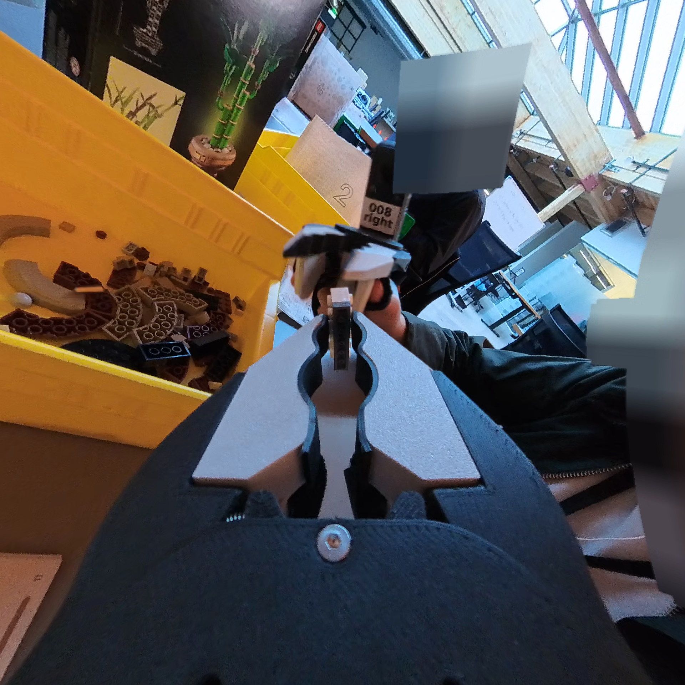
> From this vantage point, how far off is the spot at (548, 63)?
439.6 cm.
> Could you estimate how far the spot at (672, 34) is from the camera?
393.3 cm.
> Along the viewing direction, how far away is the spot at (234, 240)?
29.3 cm.
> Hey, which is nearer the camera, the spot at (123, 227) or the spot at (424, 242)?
The spot at (123, 227).
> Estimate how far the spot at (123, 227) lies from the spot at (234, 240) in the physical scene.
9.7 cm.
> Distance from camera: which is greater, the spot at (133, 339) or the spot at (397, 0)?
The spot at (397, 0).
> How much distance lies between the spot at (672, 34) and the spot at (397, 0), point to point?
394.8 cm.
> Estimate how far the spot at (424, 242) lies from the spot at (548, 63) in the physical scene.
587.0 cm.
